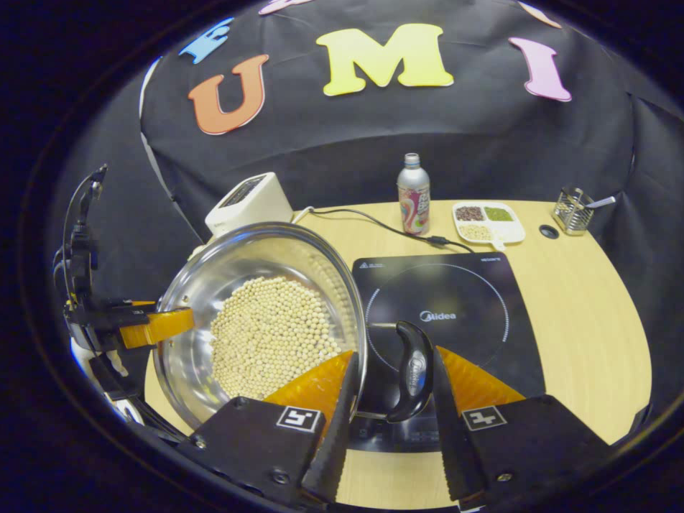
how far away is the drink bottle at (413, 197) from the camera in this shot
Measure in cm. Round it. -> 43 cm
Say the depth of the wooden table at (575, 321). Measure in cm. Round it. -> 23 cm
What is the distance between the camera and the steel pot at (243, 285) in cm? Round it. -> 27 cm
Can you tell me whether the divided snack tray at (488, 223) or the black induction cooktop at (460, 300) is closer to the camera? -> the black induction cooktop
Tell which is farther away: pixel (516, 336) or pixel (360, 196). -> pixel (360, 196)
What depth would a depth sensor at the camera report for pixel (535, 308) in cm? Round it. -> 28 cm
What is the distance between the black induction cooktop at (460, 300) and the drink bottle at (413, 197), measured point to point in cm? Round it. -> 25 cm
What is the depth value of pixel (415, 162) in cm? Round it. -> 39 cm
